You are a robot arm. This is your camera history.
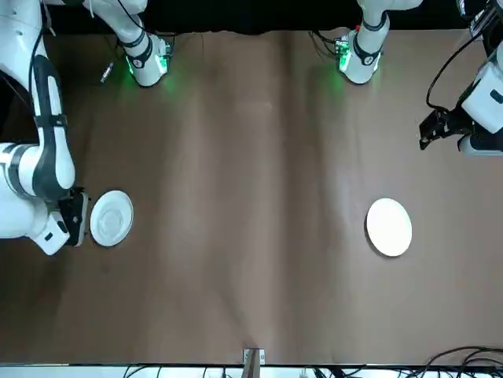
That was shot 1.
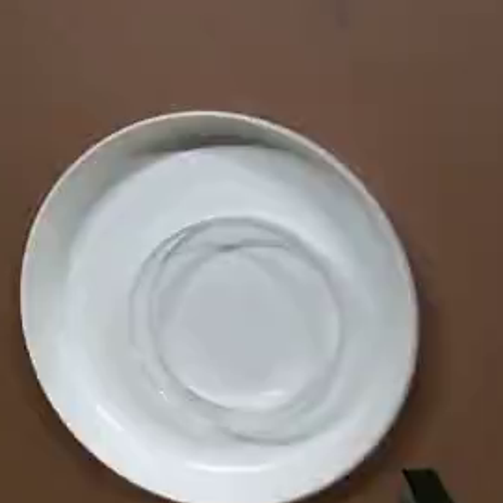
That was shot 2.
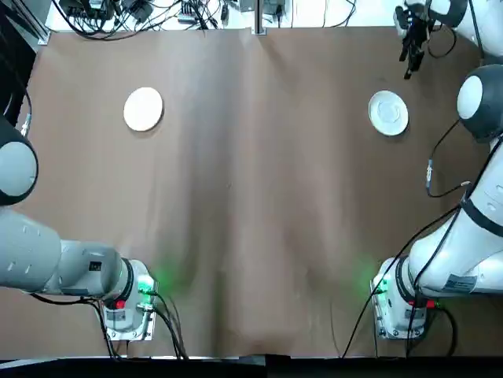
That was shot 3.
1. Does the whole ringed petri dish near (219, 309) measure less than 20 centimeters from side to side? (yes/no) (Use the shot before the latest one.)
yes
